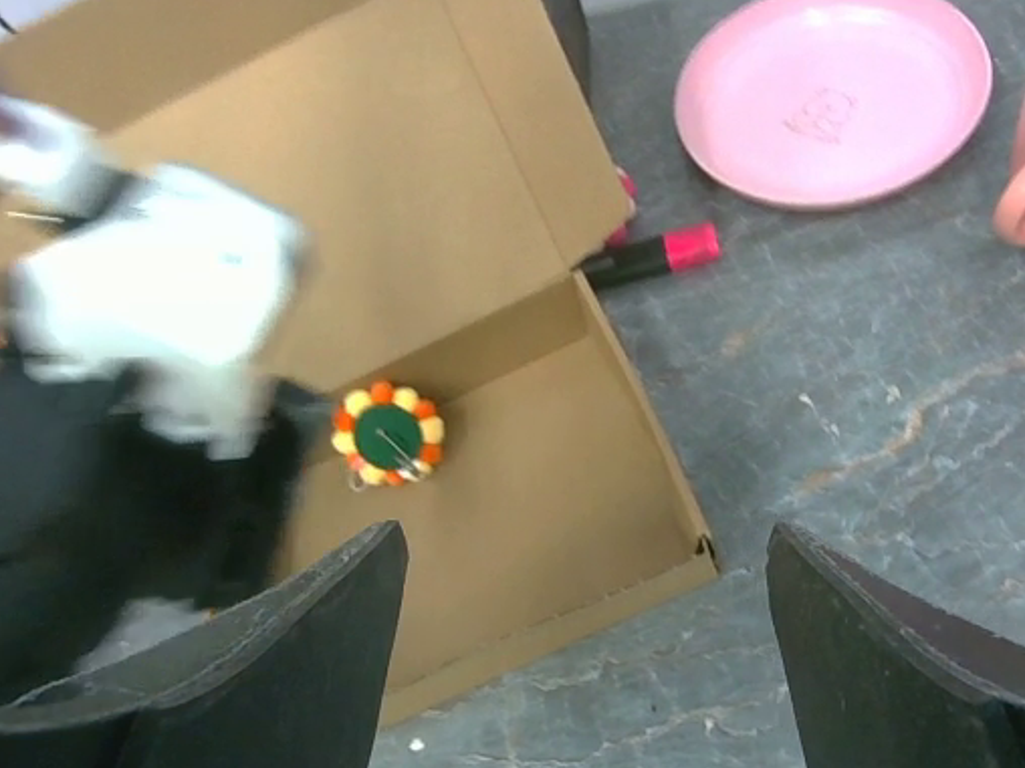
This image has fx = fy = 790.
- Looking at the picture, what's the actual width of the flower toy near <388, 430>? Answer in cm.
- 6.9 cm
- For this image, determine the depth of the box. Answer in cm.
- 43.6 cm
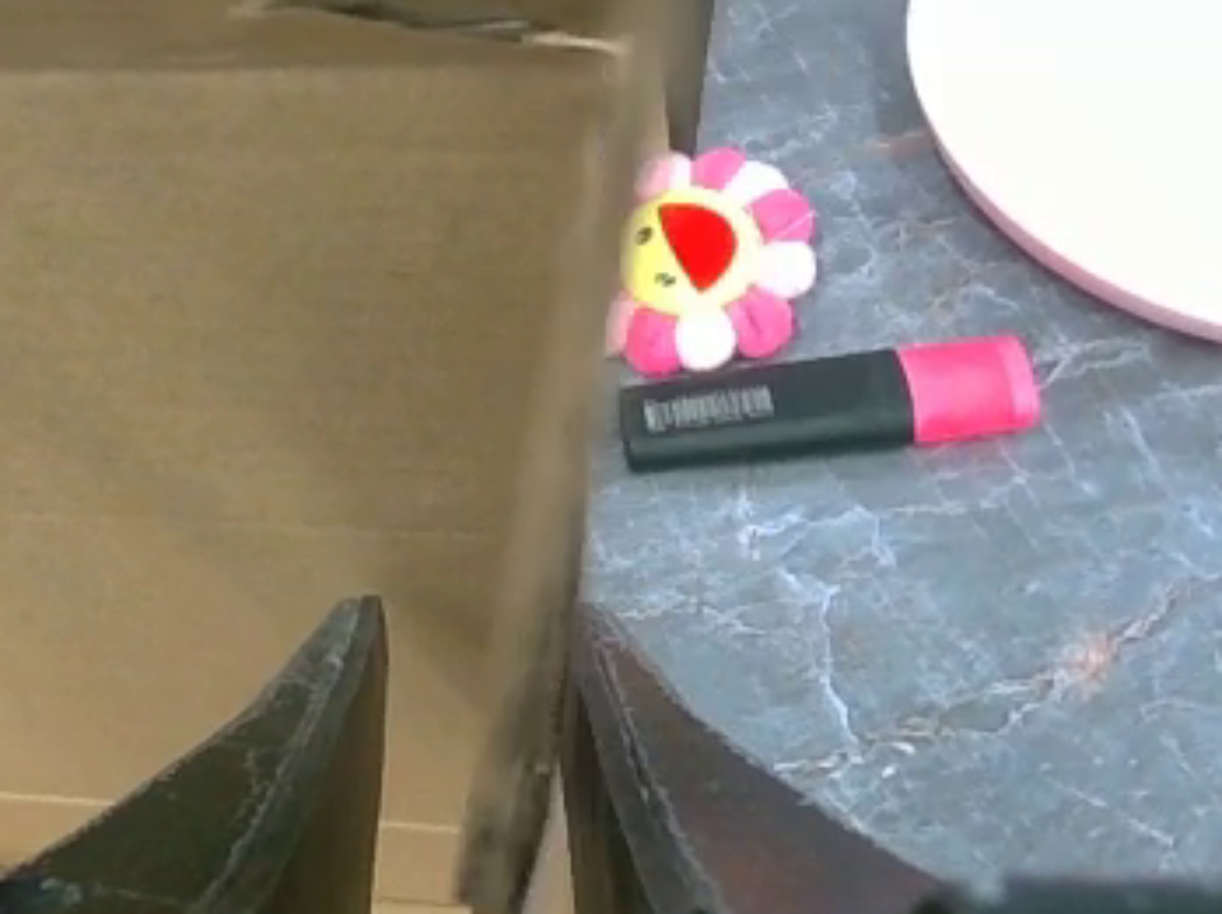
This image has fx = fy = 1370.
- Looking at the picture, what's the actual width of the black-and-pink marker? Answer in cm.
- 2.4 cm
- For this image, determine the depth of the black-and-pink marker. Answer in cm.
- 34.6 cm
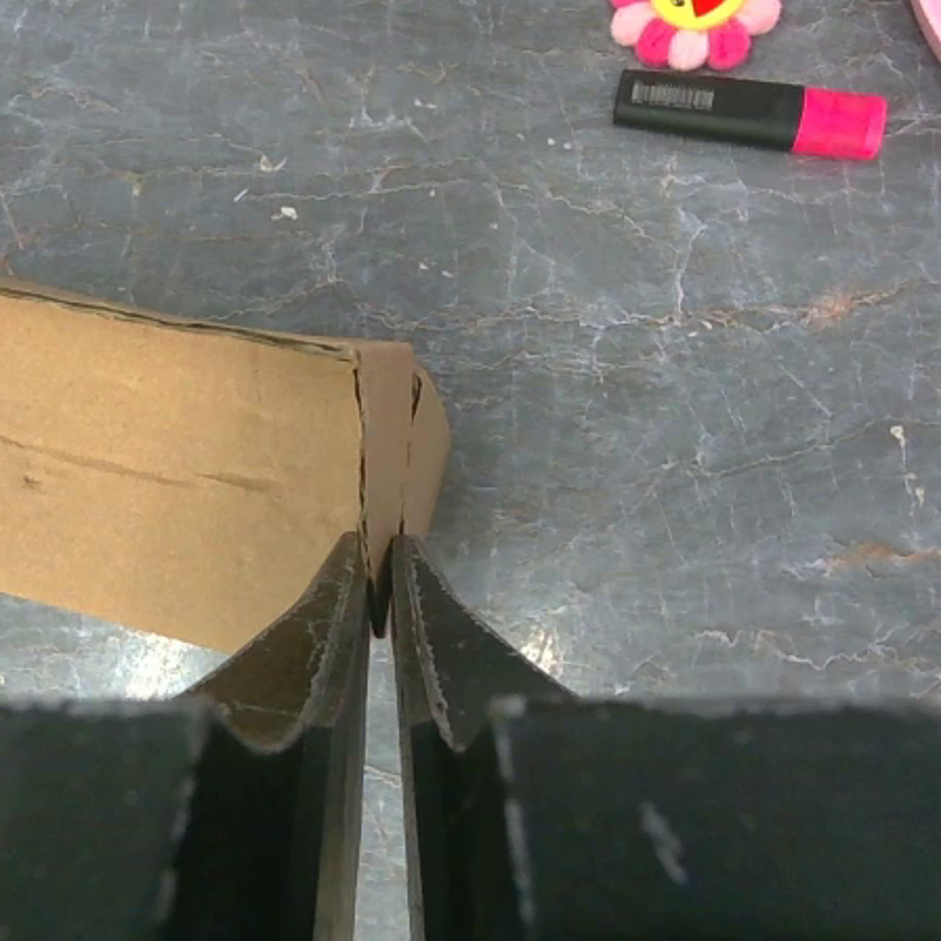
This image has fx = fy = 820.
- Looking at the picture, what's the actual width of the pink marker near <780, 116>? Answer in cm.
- 2.5 cm
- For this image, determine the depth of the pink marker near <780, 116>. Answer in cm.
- 32.7 cm
